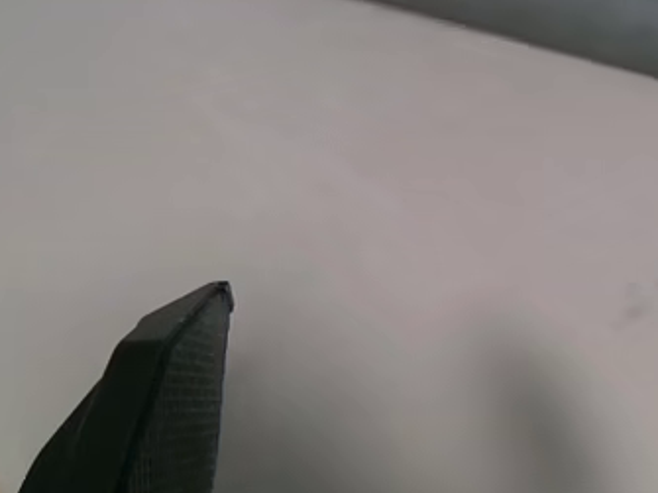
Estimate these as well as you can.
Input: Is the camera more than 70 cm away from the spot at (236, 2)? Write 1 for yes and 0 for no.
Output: 0
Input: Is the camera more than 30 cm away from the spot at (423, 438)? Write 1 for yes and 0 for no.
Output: 0
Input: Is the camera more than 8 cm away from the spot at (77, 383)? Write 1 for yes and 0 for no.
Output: 1
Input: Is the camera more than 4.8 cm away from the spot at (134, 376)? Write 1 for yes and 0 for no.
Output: 1
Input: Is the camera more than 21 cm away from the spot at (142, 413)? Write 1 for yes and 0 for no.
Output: 0
